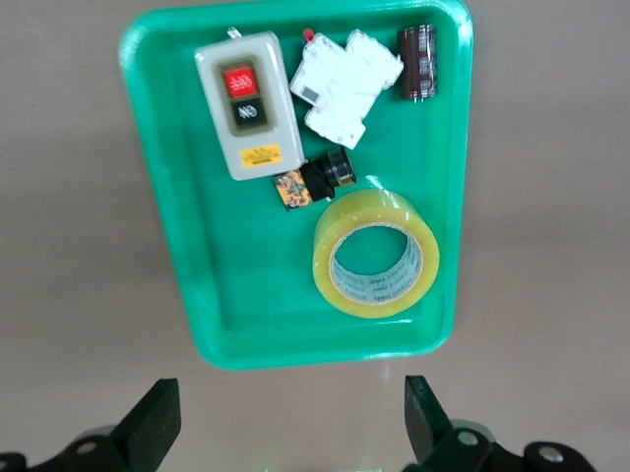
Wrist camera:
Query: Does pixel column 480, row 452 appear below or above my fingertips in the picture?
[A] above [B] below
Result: [B]
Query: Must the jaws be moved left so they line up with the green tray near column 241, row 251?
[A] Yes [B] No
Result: [A]
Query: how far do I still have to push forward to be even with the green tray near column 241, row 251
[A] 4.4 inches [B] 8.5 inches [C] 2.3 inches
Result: [B]
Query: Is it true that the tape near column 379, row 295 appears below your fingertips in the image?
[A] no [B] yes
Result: [A]
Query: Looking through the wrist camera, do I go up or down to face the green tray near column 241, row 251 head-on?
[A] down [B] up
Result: [B]
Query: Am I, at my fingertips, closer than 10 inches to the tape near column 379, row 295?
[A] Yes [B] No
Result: [A]
